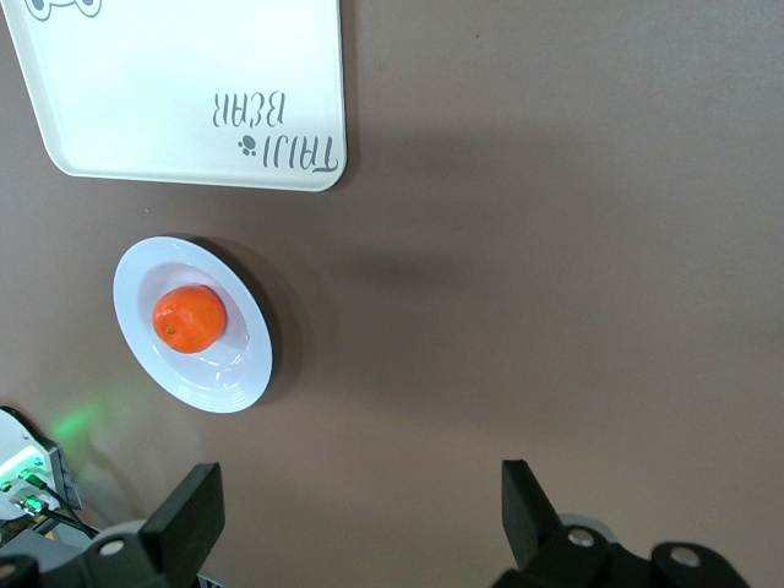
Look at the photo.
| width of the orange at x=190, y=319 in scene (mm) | 74 |
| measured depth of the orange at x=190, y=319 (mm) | 494 |
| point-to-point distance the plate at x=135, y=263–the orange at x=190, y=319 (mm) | 99 |
